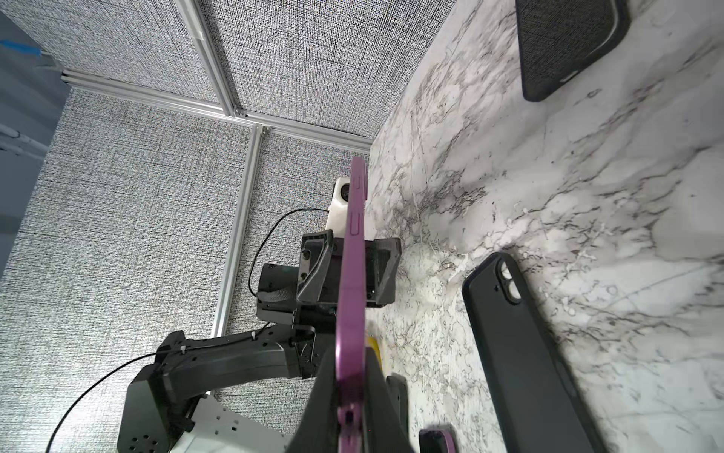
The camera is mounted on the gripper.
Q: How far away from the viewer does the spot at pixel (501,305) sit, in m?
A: Around 0.231 m
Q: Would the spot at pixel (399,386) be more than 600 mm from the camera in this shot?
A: No
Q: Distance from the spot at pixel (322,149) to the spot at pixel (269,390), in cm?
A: Around 72.9 cm
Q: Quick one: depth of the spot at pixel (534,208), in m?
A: Around 0.213 m
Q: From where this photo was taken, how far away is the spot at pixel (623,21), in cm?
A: Around 16.1 cm
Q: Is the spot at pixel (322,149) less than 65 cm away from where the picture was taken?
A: No
